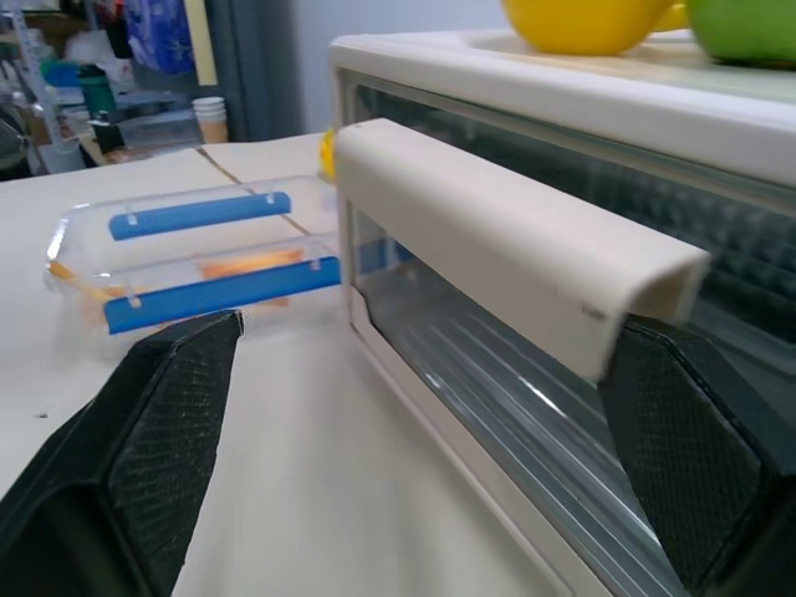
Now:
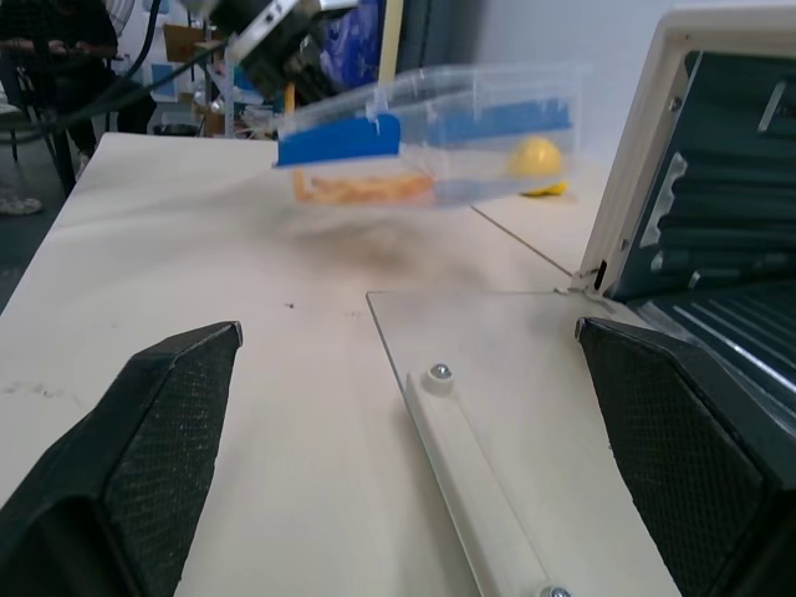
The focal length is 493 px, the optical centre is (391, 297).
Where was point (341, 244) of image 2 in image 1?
hidden
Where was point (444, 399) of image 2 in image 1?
hidden
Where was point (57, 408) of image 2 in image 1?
out of view
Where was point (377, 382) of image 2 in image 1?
hidden
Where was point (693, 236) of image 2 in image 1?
hidden
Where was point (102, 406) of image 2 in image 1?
on the gripper
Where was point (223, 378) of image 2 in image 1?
on the gripper
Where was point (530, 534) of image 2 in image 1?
out of view
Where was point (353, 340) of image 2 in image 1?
hidden
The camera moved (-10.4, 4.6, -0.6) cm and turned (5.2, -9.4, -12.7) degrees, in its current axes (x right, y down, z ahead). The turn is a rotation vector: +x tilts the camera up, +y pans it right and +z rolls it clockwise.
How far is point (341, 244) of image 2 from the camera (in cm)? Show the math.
Same point in image 1: hidden, so can't triangulate
Estimated depth ≈ 39.7 cm
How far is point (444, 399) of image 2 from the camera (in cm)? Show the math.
Same point in image 1: hidden, so can't triangulate
Estimated depth ≈ 21.2 cm
